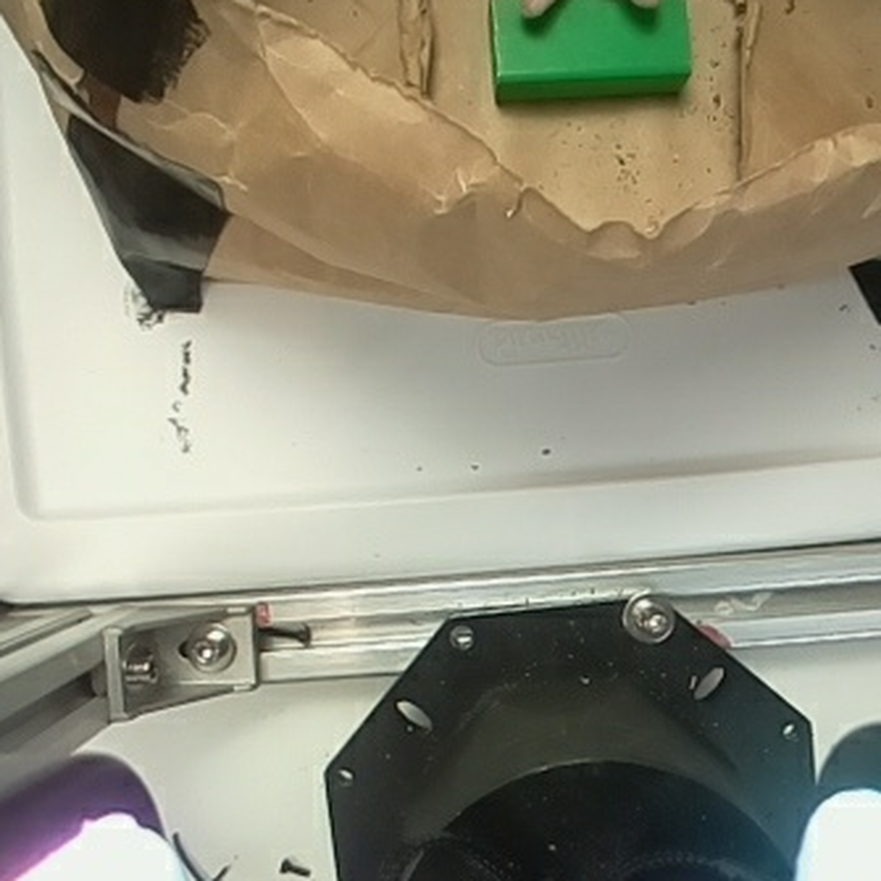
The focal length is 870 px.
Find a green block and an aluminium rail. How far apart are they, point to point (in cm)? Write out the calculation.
Green block: pixel (587, 48), depth ≈ 26.6 cm
Aluminium rail: pixel (372, 635), depth ≈ 29.9 cm
Difference in the image plane ≈ 20.0 cm
Depth difference = 29.9 - 26.6 = 3.3 cm
Total distance = √(difference in the image plane² + depth difference²) = √(20.0² + 3.3²) = 20.3 cm
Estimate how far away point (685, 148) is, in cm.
28.2
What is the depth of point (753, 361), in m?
0.287
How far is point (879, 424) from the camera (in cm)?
28.6
